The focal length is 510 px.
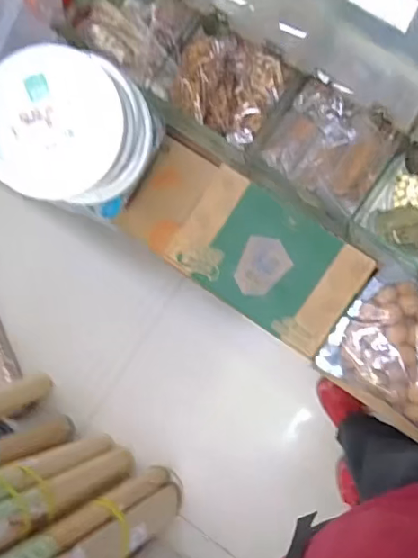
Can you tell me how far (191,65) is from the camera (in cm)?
91.8

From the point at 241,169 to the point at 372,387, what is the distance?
43.1 cm

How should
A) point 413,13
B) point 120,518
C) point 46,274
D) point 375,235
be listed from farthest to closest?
point 46,274
point 120,518
point 375,235
point 413,13

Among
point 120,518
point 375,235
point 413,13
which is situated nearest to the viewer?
point 413,13

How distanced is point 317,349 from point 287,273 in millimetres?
136

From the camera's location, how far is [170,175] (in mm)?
1015

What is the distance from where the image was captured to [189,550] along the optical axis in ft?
4.614

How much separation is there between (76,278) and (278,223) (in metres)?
1.118

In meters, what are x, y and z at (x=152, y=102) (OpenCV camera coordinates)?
(-0.089, -0.288, 0.928)

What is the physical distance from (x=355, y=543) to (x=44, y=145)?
0.719 metres

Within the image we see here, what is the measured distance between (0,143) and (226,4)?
0.410 meters

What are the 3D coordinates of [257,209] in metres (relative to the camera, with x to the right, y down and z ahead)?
(0.085, -0.108, 0.865)

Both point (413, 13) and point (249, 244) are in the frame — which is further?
point (249, 244)

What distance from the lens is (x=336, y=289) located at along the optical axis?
820 mm

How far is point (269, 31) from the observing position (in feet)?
2.837

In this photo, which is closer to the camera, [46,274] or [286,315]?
[286,315]

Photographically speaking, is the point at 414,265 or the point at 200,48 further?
the point at 200,48

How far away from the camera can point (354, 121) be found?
2.879 feet

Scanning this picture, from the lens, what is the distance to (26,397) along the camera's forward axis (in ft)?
5.053

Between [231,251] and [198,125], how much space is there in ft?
0.731

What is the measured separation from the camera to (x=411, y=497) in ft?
1.657

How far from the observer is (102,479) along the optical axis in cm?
138.8

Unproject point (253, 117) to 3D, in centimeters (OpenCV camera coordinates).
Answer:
(8.2, -26.8, 92.6)
